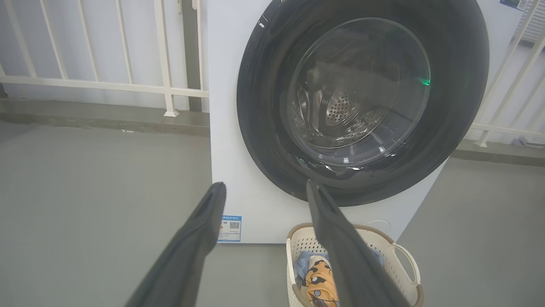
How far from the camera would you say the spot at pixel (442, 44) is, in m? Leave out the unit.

0.367

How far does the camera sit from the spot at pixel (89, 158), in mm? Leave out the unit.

937

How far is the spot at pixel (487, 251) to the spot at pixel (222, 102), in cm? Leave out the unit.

106.7

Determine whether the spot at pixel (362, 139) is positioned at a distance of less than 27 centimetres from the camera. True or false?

False

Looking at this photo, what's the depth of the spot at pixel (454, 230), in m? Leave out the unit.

0.826

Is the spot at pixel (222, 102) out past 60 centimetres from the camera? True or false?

False

